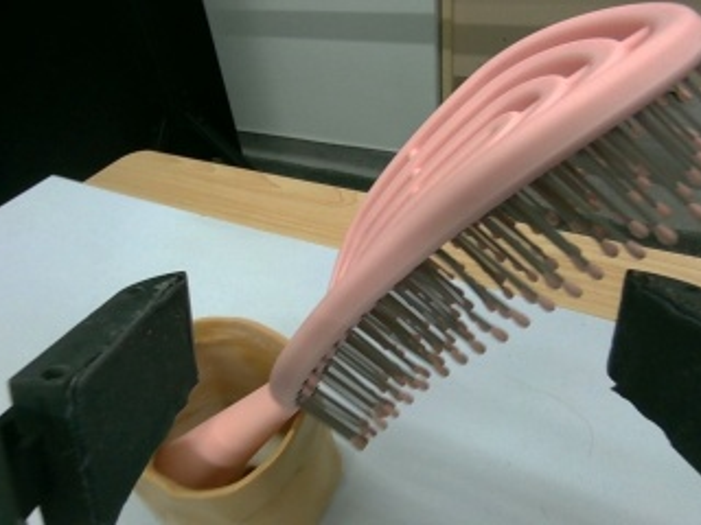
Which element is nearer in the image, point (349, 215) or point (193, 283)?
point (193, 283)

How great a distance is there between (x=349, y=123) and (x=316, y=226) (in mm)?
1141

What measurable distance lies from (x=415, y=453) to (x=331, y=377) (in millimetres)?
131

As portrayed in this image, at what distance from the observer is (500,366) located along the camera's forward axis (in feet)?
0.817

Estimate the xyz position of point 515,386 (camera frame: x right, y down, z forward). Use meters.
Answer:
(0.084, 0.063, 0.239)

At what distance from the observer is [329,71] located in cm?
136.6

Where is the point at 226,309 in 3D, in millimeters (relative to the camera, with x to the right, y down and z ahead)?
(-79, 30, 307)

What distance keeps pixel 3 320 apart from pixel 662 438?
1.298 ft

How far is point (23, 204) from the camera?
44.1cm

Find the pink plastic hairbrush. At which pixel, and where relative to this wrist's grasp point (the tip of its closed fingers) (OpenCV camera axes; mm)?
(507,173), offset (15, -21, -36)

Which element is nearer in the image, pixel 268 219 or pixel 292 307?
pixel 292 307

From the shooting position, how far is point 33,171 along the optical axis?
48.56 inches

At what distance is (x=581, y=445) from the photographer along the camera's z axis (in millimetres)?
213

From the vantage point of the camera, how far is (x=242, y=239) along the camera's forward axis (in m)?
0.360

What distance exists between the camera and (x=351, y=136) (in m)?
1.483

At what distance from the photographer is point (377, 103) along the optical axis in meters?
1.380

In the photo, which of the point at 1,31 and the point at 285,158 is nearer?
the point at 1,31

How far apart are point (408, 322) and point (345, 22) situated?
4.367ft
